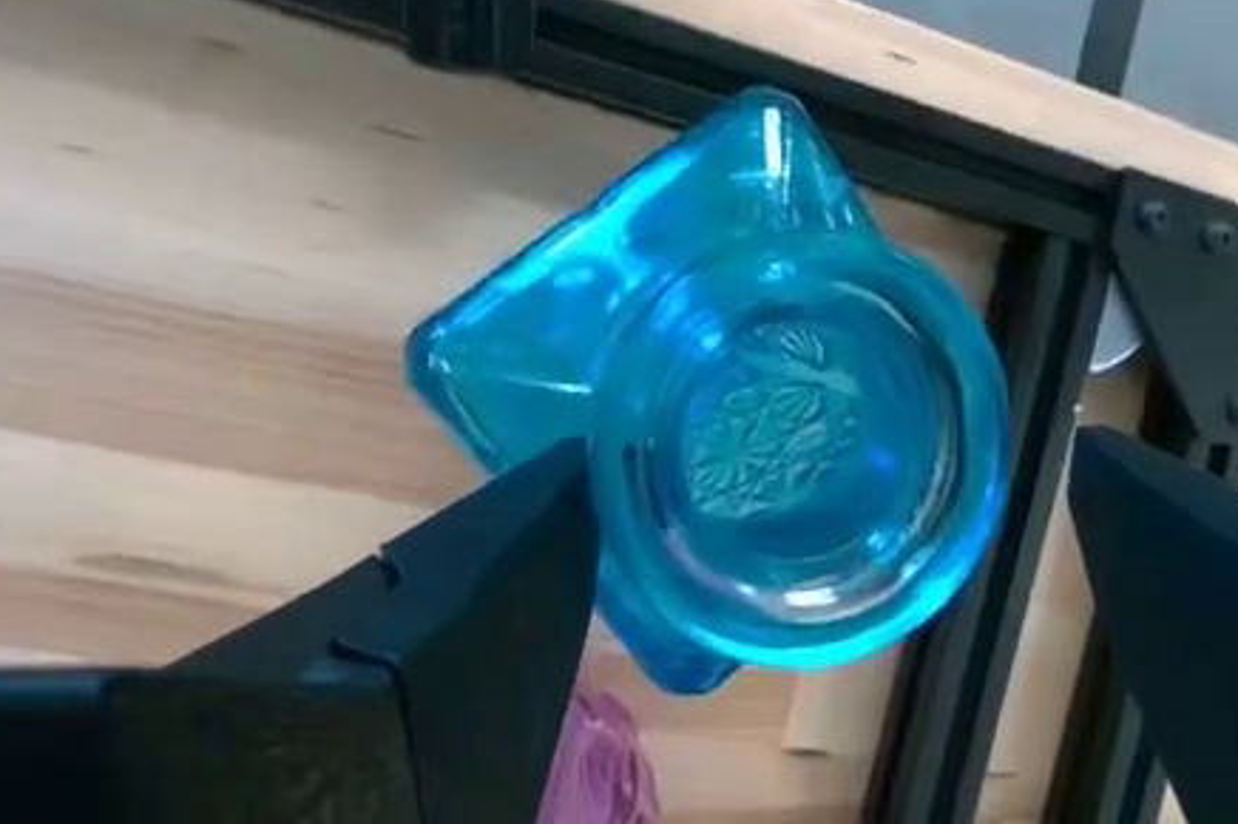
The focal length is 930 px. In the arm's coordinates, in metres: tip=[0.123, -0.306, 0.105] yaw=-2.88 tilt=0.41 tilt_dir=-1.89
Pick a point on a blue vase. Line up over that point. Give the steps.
Blue vase: at (779, 382)
Where the gripper would land: (840, 471)
Error right in the picture: about -0.008 m
Error up in the picture: about 0.012 m
Picture right, in the arm's axes = (cos(yaw), sin(yaw)) = (cos(-2.88), sin(-2.88)) = (-0.966, -0.259)
Picture up, in the arm's axes = (-sin(yaw), cos(yaw)) = (0.259, -0.966)
Move = error right * picture right + error up * picture up = -0.008 * (-0.966, -0.259) + 0.012 * (0.259, -0.966) = (0.011, -0.010) m
New position = tip + move = (0.123, -0.306) + (0.011, -0.010) = (0.134, -0.316) m
Length of the move = sqrt(0.011^2 + (-0.010)^2) = 0.015 m
Lined up already (within 0.02 m)? 0.015 < 0.02, so yes
